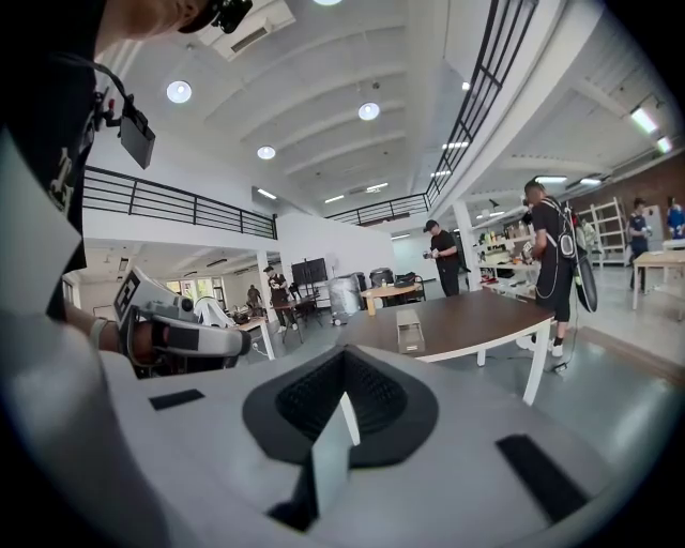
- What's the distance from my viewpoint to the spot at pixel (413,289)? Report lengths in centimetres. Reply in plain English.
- From the viewpoint of this photo, the spot at pixel (413,289) is 215.2 centimetres away.
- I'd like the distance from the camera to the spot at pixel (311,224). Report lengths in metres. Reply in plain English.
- The camera sees the spot at pixel (311,224) at a depth of 5.213 metres.
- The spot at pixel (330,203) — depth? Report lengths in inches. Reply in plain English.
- The distance from the camera to the spot at pixel (330,203) is 369.3 inches.
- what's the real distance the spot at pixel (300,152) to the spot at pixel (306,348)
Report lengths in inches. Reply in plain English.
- The 3D distance between the spot at pixel (300,152) and the spot at pixel (306,348) comes to 259.8 inches.
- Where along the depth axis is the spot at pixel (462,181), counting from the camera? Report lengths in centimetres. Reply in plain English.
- The spot at pixel (462,181) lies at roughly 255.4 centimetres from the camera.
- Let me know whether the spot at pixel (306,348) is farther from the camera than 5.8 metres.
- no
